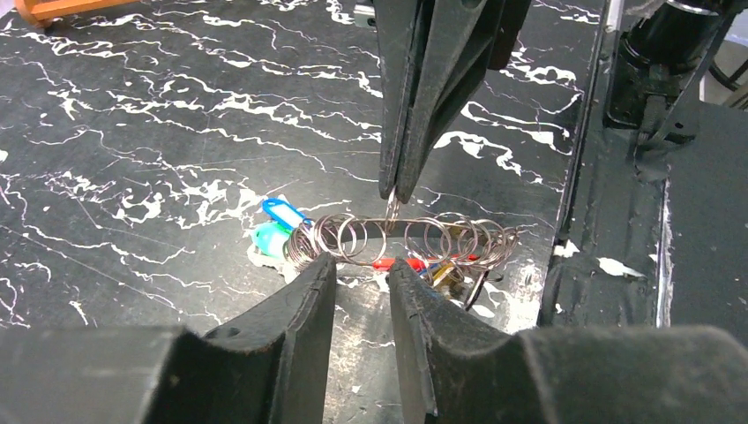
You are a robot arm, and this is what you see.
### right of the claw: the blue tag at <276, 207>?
nope

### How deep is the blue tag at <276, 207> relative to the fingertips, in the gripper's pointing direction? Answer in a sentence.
The approach depth from the fingertips to the blue tag at <276, 207> is about 3.8 inches.

